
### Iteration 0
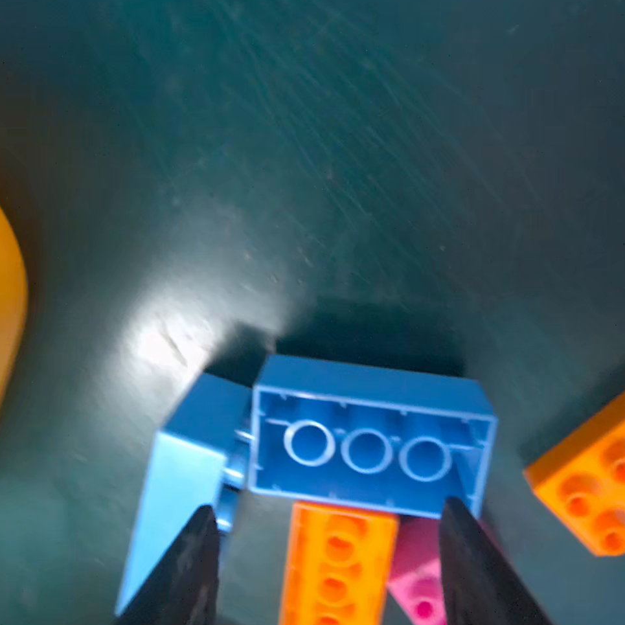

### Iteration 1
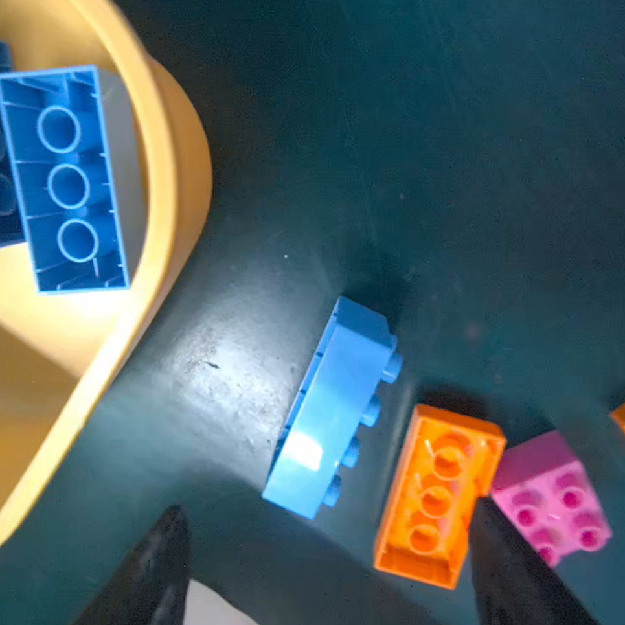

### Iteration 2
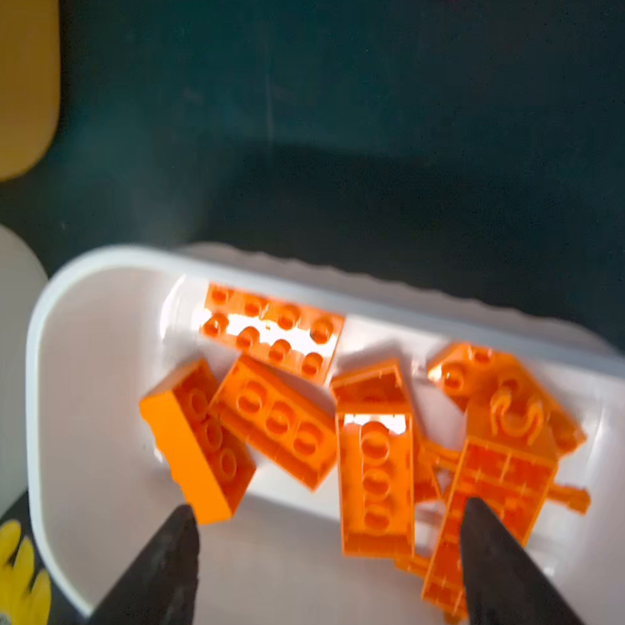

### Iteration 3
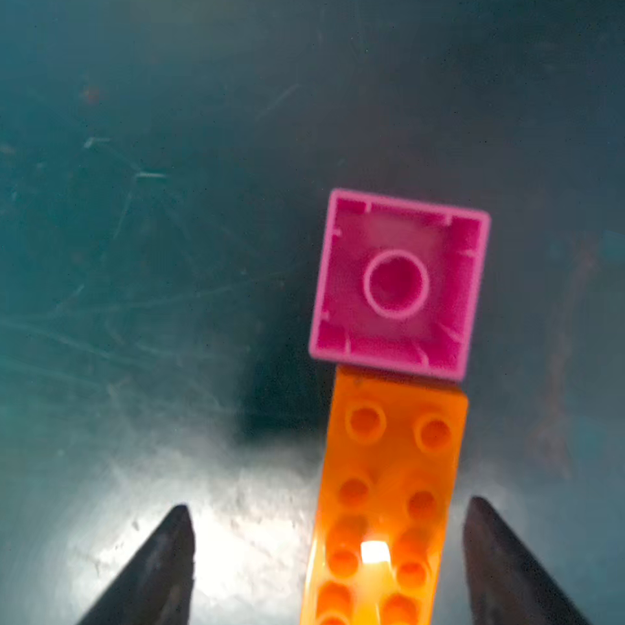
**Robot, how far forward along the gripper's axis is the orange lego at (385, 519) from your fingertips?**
6 millimeters

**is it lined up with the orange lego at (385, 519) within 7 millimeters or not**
No

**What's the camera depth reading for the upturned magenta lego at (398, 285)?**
92 millimeters

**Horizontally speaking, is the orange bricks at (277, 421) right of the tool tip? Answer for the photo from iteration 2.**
No

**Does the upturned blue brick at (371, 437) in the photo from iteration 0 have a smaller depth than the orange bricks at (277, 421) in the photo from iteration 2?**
Yes

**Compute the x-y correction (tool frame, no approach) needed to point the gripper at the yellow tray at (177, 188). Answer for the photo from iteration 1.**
Left by 29 millimeters, up by 62 millimeters

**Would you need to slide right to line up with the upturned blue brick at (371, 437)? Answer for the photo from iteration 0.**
Yes

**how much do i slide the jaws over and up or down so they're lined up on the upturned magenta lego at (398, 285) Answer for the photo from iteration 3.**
Right by 18 millimeters, up by 45 millimeters

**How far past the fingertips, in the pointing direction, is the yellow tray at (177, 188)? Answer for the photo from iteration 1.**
29 millimeters

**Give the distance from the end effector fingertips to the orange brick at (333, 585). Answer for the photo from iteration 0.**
73 millimeters

